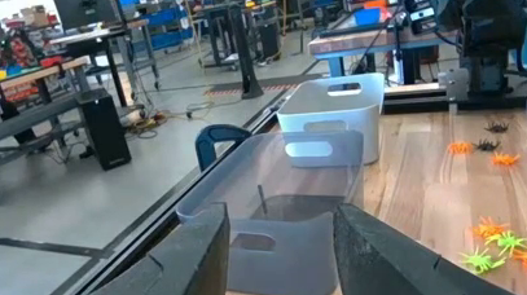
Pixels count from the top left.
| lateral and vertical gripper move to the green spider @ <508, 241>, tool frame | Right 21.8 cm; down 14.3 cm. |
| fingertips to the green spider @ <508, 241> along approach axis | 22.1 cm. |
